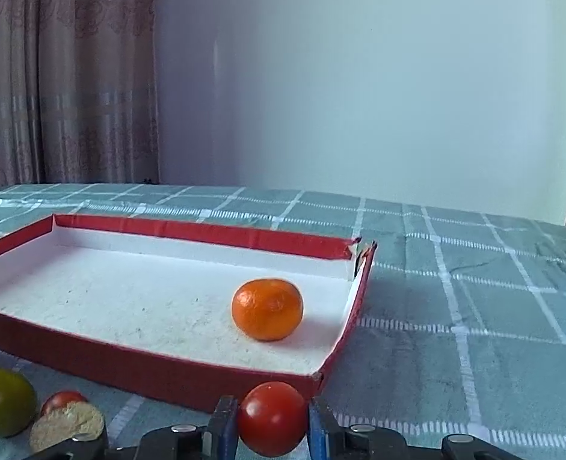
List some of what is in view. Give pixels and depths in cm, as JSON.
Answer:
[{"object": "green tomato", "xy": [3, 401], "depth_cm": 17.5}, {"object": "cloth", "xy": [517, 380], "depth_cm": 23.9}, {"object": "dimpled orange", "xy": [268, 309], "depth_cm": 26.9}]

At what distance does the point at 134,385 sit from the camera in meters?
0.22

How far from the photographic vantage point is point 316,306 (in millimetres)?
325

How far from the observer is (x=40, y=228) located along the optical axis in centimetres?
41.3

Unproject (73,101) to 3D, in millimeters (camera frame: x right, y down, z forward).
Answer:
(-544, -357, 1075)

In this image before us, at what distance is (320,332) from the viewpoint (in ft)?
0.95

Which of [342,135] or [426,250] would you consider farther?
[342,135]

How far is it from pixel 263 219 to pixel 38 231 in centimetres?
25.1

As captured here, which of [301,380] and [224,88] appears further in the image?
[224,88]

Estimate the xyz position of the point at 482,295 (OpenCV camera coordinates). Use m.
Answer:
(0.170, 0.051, 0.357)

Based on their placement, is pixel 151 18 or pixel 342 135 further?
pixel 151 18

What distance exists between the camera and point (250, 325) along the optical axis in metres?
0.27

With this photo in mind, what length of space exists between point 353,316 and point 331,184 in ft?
3.25

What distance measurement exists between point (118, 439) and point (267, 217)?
1.174 ft

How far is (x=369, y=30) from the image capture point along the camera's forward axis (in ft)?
3.50

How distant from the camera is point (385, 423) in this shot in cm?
20.8

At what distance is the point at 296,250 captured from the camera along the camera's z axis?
1.230 feet

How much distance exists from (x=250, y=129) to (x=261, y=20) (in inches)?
12.73
